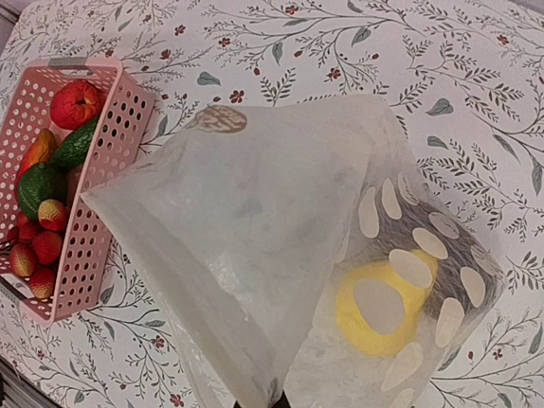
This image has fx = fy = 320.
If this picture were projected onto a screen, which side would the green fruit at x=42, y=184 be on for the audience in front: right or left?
Left

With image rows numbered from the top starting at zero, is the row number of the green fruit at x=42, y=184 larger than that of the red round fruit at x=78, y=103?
Yes

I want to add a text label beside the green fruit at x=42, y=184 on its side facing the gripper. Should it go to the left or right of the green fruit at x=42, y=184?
Right

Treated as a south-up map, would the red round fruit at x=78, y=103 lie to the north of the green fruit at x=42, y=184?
No

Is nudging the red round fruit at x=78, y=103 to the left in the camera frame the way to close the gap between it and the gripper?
No

